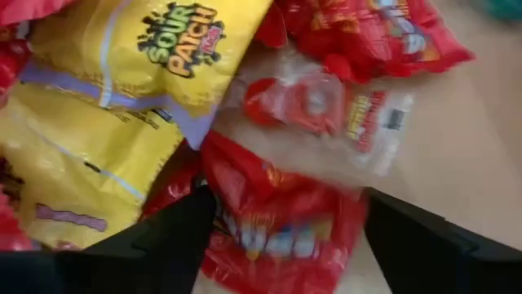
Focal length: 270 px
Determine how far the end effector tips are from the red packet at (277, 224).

About 1.8 centimeters

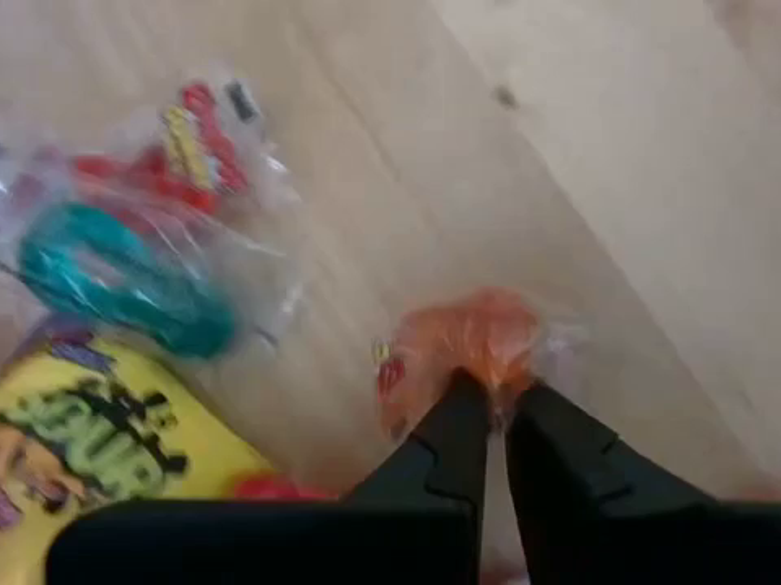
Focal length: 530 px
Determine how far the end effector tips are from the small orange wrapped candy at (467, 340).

About 1.4 centimeters

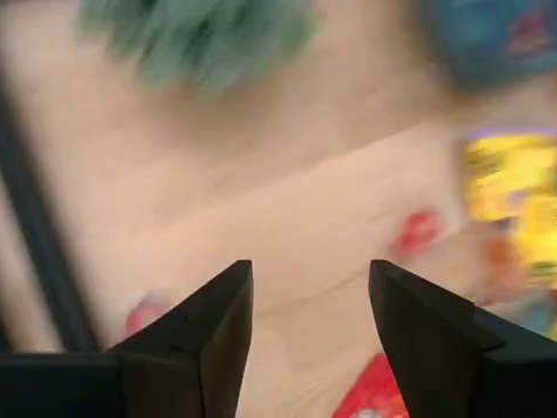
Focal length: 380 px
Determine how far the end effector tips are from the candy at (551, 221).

About 27.6 centimeters

